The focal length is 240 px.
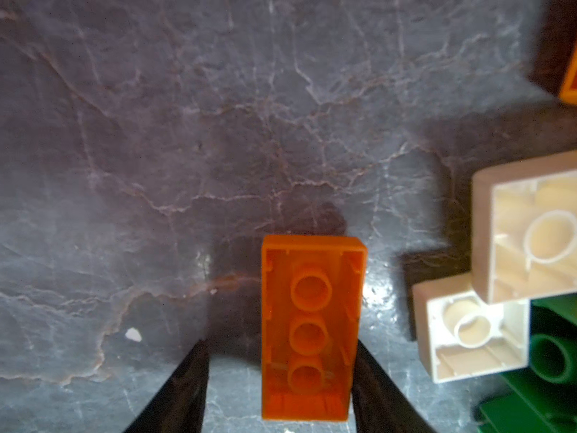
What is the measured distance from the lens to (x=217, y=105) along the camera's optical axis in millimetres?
75

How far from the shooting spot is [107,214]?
0.083 meters

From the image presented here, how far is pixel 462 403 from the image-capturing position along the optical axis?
0.108 metres

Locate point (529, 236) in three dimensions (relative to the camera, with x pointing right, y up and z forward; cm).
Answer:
(6.2, -0.5, 6.6)

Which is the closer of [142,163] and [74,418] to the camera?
[142,163]

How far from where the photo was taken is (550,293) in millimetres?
70

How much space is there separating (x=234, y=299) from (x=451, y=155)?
0.089 metres

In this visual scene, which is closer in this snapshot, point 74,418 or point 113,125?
point 113,125

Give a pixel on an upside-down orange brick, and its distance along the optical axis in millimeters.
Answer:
(310,326), 82 millimeters

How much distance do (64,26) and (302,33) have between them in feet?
0.231

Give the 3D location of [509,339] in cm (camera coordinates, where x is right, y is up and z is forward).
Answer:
(7.5, -3.9, 8.7)

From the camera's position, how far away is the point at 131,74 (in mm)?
72

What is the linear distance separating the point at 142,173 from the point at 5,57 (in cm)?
5.0

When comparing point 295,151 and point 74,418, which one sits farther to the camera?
point 74,418

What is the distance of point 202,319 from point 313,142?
0.246 ft

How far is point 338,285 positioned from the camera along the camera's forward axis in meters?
0.079

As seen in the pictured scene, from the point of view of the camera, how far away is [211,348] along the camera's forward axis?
9.8cm

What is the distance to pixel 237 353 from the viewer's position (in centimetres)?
9.9
